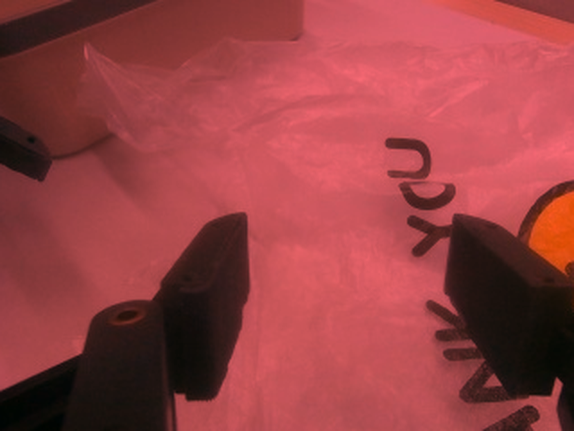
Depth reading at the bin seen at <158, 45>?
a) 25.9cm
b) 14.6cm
a
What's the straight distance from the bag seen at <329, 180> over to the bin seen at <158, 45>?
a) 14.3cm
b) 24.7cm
a
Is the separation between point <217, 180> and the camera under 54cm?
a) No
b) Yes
b
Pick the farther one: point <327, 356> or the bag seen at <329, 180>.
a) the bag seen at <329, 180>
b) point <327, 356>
a
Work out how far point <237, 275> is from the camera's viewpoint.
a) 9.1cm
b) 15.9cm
a
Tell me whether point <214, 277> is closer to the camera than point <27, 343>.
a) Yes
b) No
a
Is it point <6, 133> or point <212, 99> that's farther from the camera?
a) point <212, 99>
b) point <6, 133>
a
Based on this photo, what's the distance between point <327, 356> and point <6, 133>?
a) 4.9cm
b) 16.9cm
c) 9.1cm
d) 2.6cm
b
